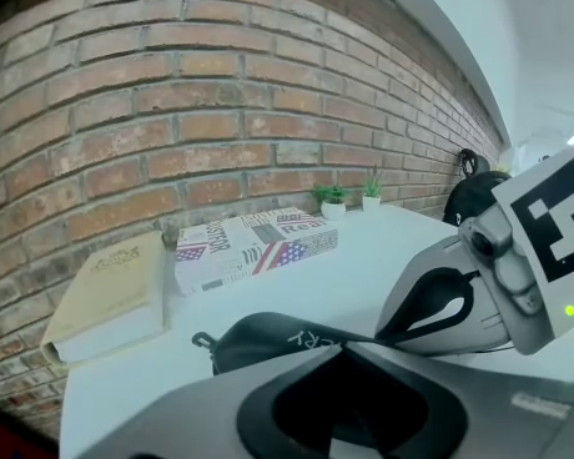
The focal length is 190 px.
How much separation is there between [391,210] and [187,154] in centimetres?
54.7

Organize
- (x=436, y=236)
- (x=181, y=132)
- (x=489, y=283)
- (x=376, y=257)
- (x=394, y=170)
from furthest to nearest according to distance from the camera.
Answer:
(x=394, y=170), (x=436, y=236), (x=181, y=132), (x=376, y=257), (x=489, y=283)

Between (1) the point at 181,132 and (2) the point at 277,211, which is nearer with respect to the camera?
(1) the point at 181,132

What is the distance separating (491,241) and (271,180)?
396 mm

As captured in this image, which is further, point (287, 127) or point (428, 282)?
point (287, 127)

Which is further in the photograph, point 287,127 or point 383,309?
point 287,127

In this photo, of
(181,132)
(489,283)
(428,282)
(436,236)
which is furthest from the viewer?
(436,236)

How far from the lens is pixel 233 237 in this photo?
31.5 cm

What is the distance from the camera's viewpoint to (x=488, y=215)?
7.2 cm

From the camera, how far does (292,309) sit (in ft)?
0.671

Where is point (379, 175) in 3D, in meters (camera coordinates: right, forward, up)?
(0.292, 0.557, 0.185)

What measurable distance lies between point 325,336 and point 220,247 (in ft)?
0.707

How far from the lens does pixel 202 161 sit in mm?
349

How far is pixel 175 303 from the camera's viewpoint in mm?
226

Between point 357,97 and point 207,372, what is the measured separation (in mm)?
610

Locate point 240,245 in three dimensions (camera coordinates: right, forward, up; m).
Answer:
(-0.070, 0.288, -0.022)

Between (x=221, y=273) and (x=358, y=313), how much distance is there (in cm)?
18.2

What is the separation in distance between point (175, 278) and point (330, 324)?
0.236 meters

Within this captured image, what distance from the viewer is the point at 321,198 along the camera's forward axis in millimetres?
467

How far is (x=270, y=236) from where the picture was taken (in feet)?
1.021

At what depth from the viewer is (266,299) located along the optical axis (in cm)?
22.3

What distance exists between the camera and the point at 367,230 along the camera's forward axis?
396 millimetres

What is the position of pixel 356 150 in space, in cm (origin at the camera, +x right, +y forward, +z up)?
(18.1, 48.6, 22.5)
